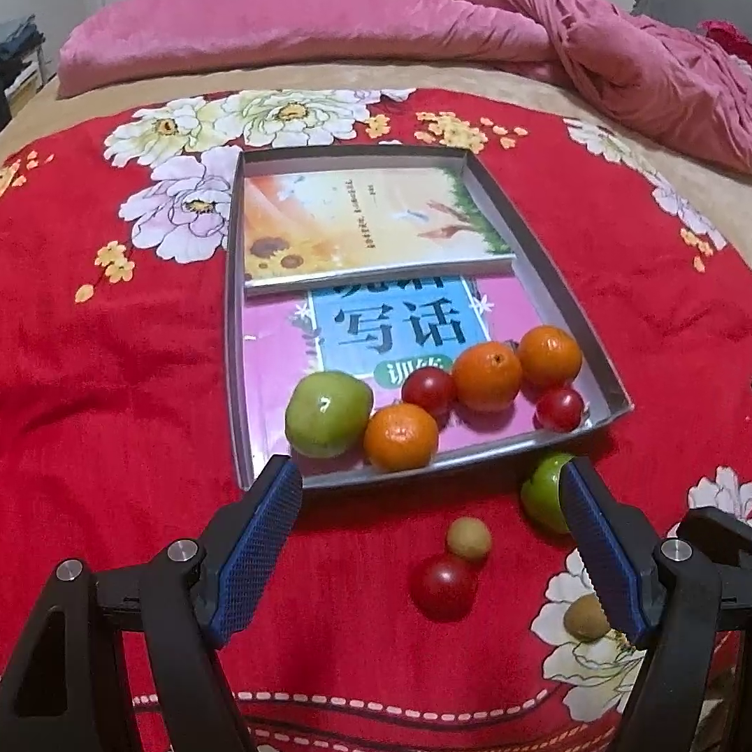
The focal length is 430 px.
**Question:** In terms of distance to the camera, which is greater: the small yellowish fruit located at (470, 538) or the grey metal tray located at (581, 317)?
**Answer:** grey metal tray

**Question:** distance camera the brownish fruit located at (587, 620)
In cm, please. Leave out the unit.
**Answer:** 18.6

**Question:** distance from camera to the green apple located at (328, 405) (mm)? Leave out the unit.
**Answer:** 201

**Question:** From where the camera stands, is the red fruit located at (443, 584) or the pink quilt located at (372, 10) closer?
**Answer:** red fruit

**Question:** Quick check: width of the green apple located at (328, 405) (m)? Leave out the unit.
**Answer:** 0.040

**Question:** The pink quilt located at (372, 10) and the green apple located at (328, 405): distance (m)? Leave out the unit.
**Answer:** 0.720

